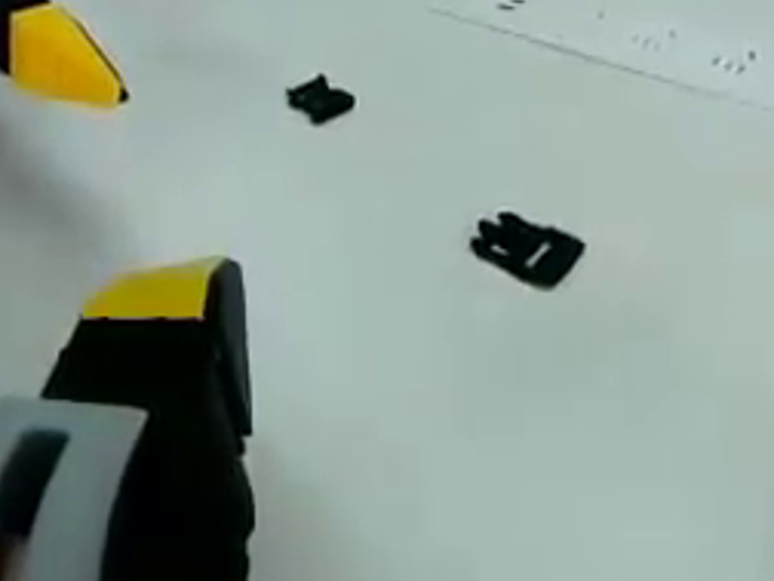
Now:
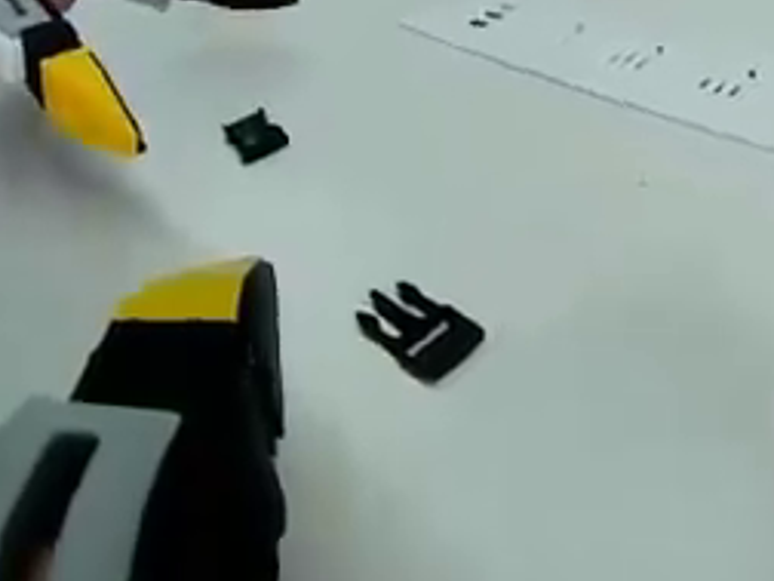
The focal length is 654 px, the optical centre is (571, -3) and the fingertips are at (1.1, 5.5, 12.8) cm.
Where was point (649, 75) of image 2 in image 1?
[666, 53]
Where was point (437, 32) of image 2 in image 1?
[467, 14]
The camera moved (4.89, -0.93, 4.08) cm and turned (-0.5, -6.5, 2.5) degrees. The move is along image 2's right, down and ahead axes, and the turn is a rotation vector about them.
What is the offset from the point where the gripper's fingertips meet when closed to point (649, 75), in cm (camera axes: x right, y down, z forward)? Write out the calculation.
Same point in image 1: (666, 53)
Lens distortion: small
Without the rotation = (666, 53) rotated by (0.5, 6.5, -2.5) degrees = (746, 43)
Parallax in x = 746 - 649 = 97 px
Pixels from centre = 746 - 571 = 175 px
Depth = (focal length * move right - pixels from centre * move ahead) / parallax = (654 * 4.89 - 175 * 4.08) / 97 = (3198.06 - 714) / 97 = 2484.06 / 97 = 25.6 cm
Right of the camera = (x - centre x) * depth / focal length = (649 - 571) * 25.6 / 654 = 3.1 cm
Down from the camera = (y - centre y) * depth / focal length = (75 - (-3)) * 25.6 / 654 = 3.1 cm
From the fingertips = (right, down, depth) - fingertips = (3.1, 3.1, 25.6) - (1.1, 5.5, 12.8) = (2.0, -2.4, 12.8) cm
If I closed now, would that point be between the fingertips? no
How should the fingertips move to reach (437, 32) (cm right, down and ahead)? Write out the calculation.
Same point in image 1: (467, 14)
Lens distortion: small
Without the rotation = (467, 14) rotated by (0.5, 6.5, -2.5) degrees = (543, 11)
Parallax in x = 543 - 437 = 106 px
Pixels from centre = 543 - 571 = -28 px
Depth = (focal length * move right - pixels from centre * move ahead) / parallax = (654 * 4.89 - (-28) * 4.08) / 106 = (3198.06 - (-114.24)) / 106 = 3312.3 / 106 = 31.2 cm
Right of the camera = (x - centre x) * depth / focal length = (437 - 571) * 31.2 / 654 = -6.4 cm
Down from the camera = (y - centre y) * depth / focal length = (32 - (-3)) * 31.2 / 654 = 1.7 cm
From the fingertips = (right, down, depth) - fingertips = (-6.4, 1.7, 31.2) - (1.1, 5.5, 12.8) = (-7.5, -3.8, 18.4) cm
If I closed now, would that point be between the fingertips? no
